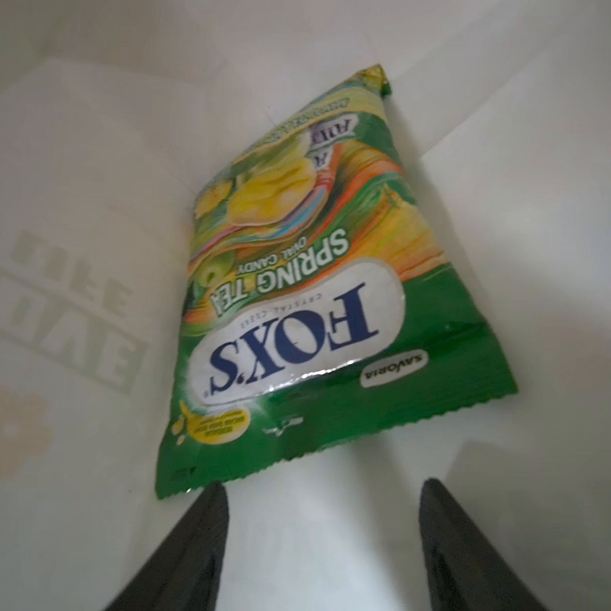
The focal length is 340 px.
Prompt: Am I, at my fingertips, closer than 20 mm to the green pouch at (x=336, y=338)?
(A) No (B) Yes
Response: A

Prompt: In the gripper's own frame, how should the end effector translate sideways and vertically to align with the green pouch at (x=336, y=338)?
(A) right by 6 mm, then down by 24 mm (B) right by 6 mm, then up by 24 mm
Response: B

